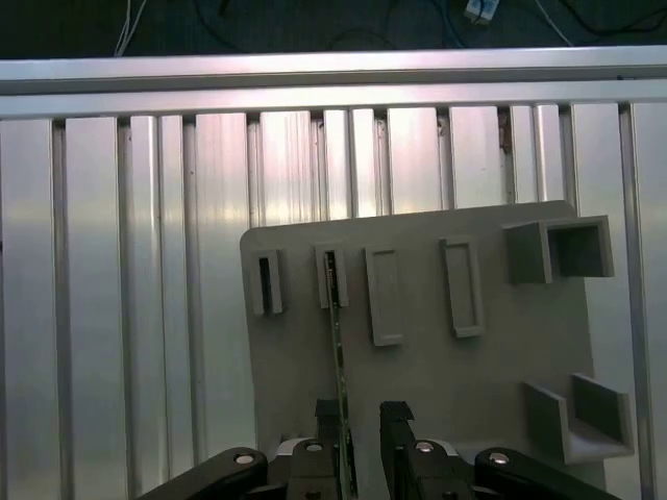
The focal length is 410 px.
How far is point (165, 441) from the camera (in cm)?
24.7
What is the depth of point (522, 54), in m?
0.262
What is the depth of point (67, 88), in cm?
25.4
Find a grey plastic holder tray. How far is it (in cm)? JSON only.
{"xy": [443, 333], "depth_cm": 24.7}
